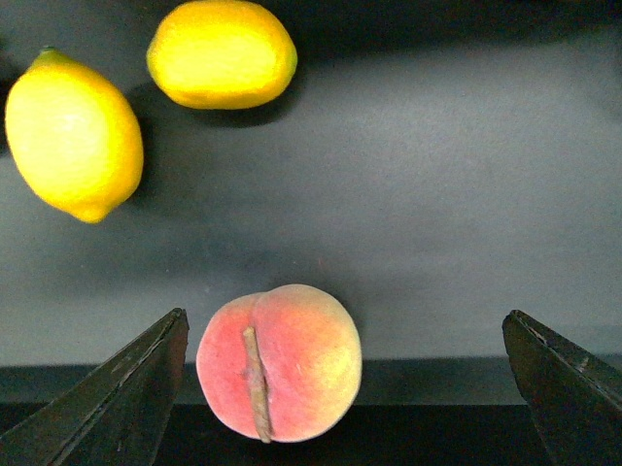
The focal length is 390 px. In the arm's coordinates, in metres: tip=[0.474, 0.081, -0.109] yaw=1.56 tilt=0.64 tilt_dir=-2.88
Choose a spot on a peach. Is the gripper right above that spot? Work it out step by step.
Peach: pixel (278, 361)
Spot straight below the gripper: (365, 294)
Gap right in the picture ~ -0.035 m
Gap up in the picture ~ -0.027 m
Picture right, in the arm's axes = (cos(yaw), sin(yaw)) = (cos(1.56), sin(1.56)) = (0.011, 1.000)
Picture up, in the arm's axes = (-sin(yaw), cos(yaw)) = (-1.000, 0.011)
Move = gap right * picture right + gap up * picture up = -0.035 * (0.011, 1.000) + (-0.027) * (-1.000, 0.011) = (0.027, -0.035) m
Target = tip + move = (0.474, 0.081) + (0.027, -0.035) = (0.501, 0.046) m
Distance to move = sqrt(0.027**2 + (-0.035)**2) = 0.044 m
Lined up (within 0.02 m)? 0.044 >= 0.02, so no
